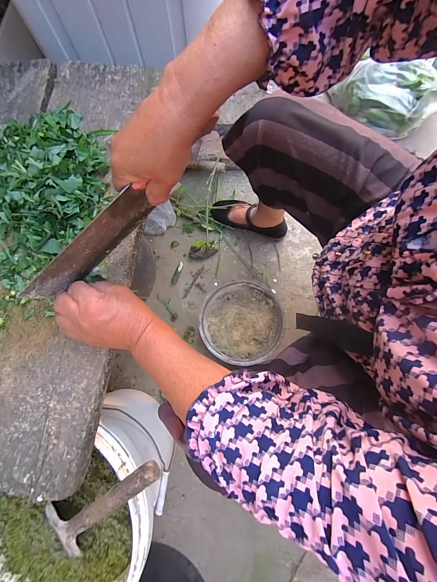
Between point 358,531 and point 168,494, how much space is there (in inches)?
27.67

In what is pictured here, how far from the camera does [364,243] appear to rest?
0.333 meters

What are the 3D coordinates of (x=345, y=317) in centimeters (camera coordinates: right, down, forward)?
(16.6, 3.3, 36.6)

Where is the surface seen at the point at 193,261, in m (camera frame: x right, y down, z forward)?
(-0.082, -0.099, 0.823)

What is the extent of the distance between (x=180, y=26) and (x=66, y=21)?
0.237 metres

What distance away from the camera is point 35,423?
1.094 ft

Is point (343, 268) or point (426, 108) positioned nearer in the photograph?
point (343, 268)

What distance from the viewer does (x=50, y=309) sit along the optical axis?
359 millimetres

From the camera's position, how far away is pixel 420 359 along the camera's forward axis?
20.9cm

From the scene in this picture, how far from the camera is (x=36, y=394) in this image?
1.110ft

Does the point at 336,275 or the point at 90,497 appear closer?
the point at 336,275

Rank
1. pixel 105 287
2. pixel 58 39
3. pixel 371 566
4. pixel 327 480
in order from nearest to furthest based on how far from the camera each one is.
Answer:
pixel 371 566 < pixel 327 480 < pixel 105 287 < pixel 58 39

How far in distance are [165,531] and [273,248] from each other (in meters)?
0.817

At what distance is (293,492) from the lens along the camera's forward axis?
0.650 ft

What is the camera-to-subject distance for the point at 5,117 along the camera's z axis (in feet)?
1.312

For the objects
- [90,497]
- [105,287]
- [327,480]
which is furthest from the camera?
[90,497]

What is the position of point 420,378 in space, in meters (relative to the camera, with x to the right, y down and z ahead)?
(0.139, 0.060, 0.197)

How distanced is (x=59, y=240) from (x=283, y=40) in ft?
1.145

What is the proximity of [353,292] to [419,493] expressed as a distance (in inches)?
8.44

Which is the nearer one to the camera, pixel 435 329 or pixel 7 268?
pixel 435 329

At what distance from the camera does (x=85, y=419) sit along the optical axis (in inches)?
13.29

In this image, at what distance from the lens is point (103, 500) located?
36.8cm

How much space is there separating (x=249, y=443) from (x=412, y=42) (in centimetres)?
35.9
